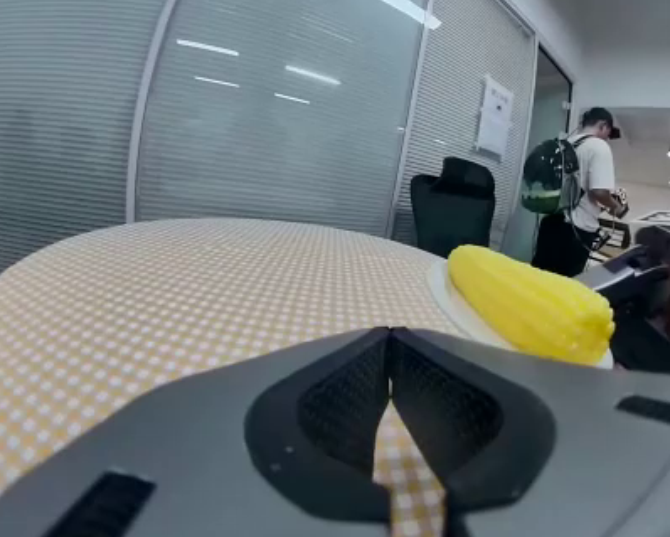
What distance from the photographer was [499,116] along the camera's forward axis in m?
1.221

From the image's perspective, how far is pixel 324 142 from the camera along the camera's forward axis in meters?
0.959

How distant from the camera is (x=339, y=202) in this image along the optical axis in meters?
1.095

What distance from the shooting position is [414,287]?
529 millimetres

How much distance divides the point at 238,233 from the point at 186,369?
507mm

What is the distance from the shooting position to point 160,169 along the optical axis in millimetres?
803

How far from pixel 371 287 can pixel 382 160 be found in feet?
2.608

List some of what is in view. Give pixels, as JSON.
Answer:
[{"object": "corn", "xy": [529, 300]}, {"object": "backpack", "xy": [574, 182]}]

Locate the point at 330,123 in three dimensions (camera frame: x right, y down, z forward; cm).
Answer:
(-3.3, -58.8, 93.6)

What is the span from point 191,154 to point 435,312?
93.1 cm

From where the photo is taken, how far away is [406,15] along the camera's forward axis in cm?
79.7

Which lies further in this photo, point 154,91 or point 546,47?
point 546,47

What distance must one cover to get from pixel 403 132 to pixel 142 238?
109.5 centimetres

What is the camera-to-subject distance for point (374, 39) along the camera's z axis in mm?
820

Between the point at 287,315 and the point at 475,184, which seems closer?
the point at 287,315

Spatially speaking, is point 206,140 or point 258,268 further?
point 206,140

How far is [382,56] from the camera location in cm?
86.6

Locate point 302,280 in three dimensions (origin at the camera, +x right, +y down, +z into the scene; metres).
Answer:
(-0.063, 0.023, 0.501)
